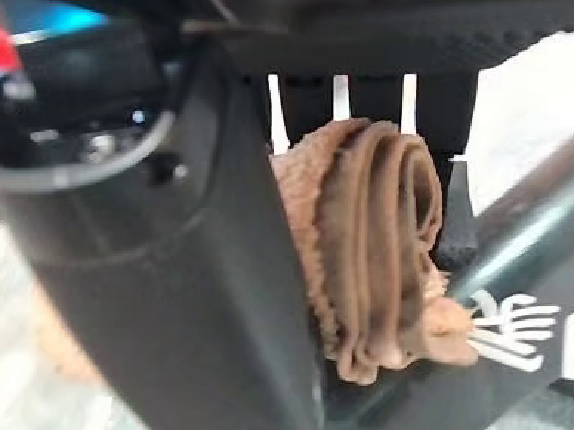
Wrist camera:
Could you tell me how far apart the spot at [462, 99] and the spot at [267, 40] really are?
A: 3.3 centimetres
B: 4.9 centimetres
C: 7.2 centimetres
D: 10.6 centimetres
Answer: C
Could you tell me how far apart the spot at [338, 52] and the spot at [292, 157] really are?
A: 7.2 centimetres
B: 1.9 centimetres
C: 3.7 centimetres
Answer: C
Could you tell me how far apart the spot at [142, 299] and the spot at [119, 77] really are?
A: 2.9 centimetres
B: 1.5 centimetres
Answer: A
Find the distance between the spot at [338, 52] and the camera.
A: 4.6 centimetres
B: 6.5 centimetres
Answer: B
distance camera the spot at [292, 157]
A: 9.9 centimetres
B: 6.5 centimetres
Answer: A
